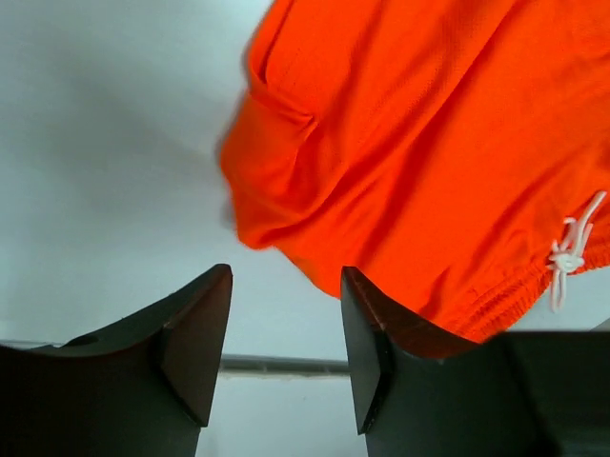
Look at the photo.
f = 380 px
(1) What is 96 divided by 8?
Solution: 12
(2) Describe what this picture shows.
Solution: A bright orange-red piece of clothing with a white drawstring lies on a pale surface, with two dark gripper fingers in the foreground.
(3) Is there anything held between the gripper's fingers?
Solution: No, the fingers are open with nothing between them.
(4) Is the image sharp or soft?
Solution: It is somewhat soft and blurry, with little fine detail.
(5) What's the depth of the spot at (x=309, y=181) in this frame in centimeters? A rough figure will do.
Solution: 23 cm, roughly.
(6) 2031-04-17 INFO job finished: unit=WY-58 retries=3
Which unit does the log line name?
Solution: WY-58
